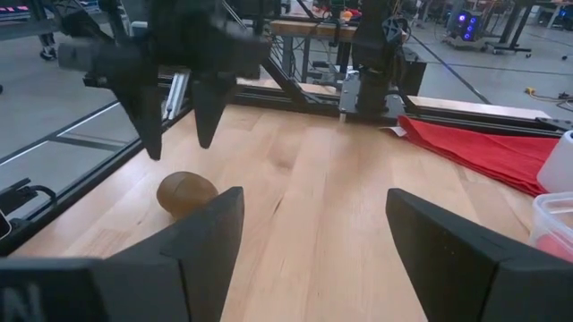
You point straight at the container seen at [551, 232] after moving 22 centimeters to the right and 9 centimeters down.
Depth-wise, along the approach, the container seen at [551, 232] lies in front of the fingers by 12 centimeters.
